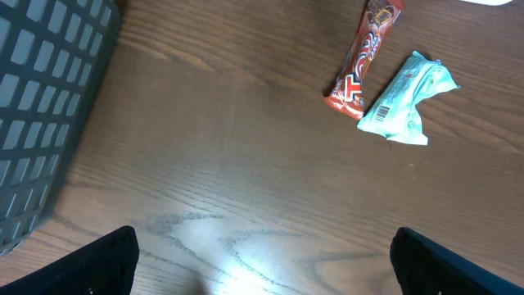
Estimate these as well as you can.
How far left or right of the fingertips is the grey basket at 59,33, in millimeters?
Left 185 mm.
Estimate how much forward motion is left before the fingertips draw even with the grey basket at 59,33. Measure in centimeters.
Roughly 18.8 cm.
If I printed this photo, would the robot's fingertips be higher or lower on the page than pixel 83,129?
Lower.
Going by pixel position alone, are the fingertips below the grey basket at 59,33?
Yes.
